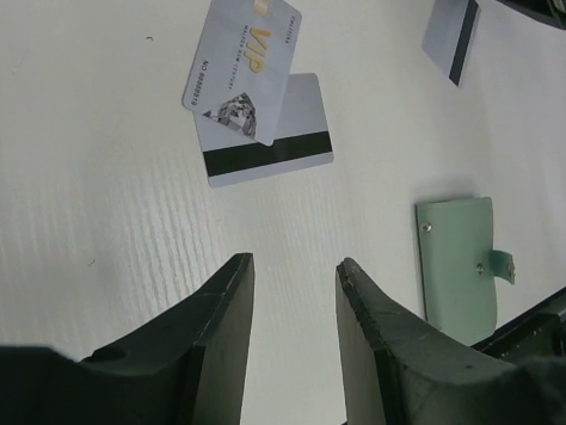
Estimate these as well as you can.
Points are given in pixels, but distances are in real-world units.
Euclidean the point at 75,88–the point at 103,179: 4 cm
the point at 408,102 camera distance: 33 cm
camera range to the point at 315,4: 28 cm
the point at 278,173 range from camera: 26 cm
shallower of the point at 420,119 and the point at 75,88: the point at 75,88
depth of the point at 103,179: 20 cm
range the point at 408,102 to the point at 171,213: 19 cm
